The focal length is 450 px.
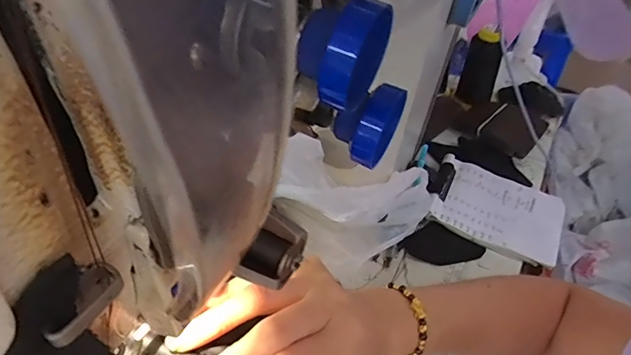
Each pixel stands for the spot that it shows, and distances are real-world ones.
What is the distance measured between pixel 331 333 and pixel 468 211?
33.5 centimetres

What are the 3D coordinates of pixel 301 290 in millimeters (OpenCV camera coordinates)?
(-7, 59, 234)

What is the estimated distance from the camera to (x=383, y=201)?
414mm

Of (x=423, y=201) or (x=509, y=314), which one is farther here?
(x=423, y=201)

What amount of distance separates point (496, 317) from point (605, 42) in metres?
0.698

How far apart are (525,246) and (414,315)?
0.769 ft

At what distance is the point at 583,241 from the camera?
80.2 centimetres

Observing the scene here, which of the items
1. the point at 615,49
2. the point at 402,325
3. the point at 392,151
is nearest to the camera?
the point at 402,325

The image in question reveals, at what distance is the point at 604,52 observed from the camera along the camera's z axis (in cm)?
83.9

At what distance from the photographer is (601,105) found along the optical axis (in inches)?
33.83

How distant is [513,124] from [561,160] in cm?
38.6

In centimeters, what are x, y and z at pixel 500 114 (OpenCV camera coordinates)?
(23.9, -8.2, 57.7)

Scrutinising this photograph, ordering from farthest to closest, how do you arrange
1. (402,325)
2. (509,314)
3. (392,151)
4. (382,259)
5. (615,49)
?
1. (615,49)
2. (382,259)
3. (392,151)
4. (509,314)
5. (402,325)

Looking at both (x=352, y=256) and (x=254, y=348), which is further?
(x=352, y=256)

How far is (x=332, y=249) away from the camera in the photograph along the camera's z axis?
44.4 cm

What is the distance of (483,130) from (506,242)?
0.167 meters

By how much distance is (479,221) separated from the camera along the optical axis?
502 millimetres

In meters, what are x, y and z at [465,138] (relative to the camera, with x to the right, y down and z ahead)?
(0.201, -0.053, 0.597)

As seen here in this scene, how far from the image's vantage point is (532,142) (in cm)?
56.4

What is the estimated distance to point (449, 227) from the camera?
0.499m

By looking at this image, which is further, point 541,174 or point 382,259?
point 541,174

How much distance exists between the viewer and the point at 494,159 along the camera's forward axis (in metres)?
0.553

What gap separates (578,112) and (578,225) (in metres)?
0.221
